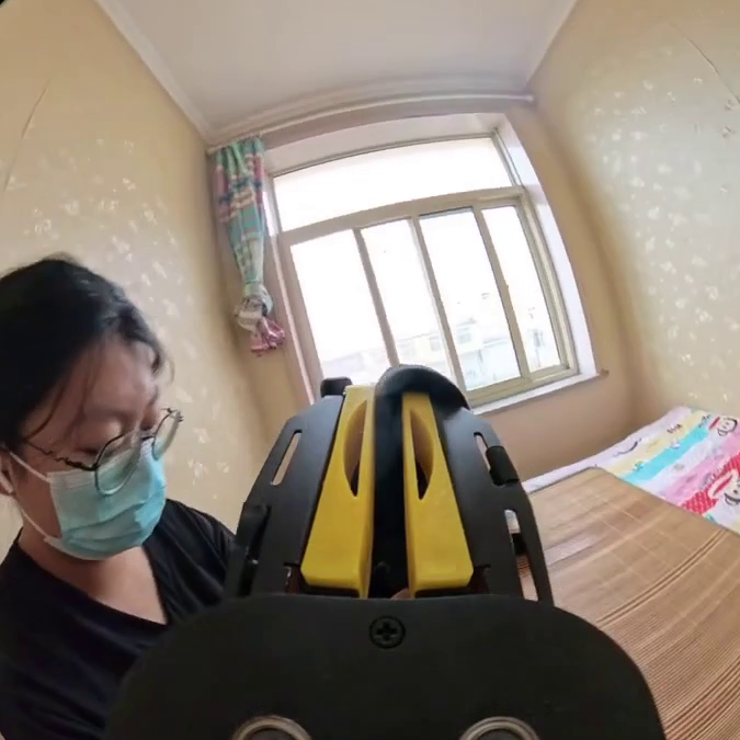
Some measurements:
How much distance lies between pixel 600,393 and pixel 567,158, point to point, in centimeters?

172.0 cm

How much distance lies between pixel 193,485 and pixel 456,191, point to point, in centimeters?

245.7 cm

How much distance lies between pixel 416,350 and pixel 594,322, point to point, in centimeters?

125.3 cm

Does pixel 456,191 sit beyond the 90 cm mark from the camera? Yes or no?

yes

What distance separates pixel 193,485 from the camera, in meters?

0.966 m

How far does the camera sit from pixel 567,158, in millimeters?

1686 mm

